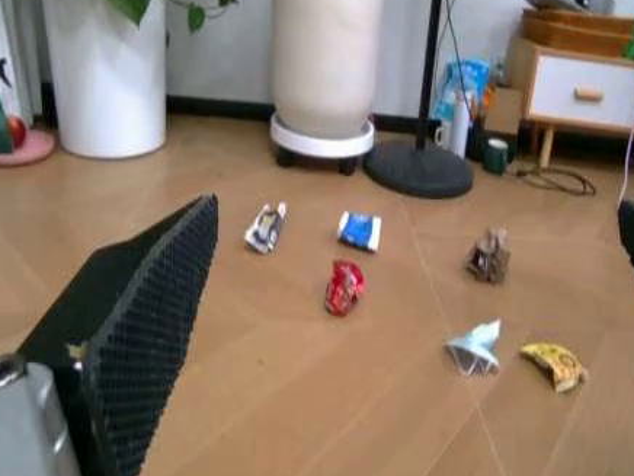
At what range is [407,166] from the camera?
1.679 m

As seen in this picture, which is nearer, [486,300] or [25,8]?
[486,300]

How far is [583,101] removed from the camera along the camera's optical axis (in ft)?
5.855

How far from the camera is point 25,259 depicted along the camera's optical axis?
115.4 centimetres

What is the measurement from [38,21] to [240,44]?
29.83 inches

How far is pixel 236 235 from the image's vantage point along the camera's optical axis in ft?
4.281

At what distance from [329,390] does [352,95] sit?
92.3cm

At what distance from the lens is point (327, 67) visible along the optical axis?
1.540 m

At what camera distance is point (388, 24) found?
201.9 centimetres

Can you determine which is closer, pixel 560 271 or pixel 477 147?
pixel 560 271

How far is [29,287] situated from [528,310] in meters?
1.137

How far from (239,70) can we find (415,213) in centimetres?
100.7

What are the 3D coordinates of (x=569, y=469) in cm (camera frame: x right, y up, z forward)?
(42.7, -29.4, 75.9)

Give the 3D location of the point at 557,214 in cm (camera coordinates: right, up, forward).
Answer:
(84.5, 5.9, 155.2)

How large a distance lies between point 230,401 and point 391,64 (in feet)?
5.050

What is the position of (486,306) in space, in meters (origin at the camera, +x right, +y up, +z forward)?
(0.414, -0.126, 1.109)

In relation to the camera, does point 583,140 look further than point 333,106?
Yes

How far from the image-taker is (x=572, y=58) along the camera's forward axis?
174.1 centimetres

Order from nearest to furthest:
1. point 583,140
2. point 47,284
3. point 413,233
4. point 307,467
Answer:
point 307,467 → point 47,284 → point 413,233 → point 583,140

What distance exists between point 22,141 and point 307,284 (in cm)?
113.2

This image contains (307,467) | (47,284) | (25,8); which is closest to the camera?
(307,467)

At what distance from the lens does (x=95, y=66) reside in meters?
1.543

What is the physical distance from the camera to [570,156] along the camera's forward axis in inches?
81.69
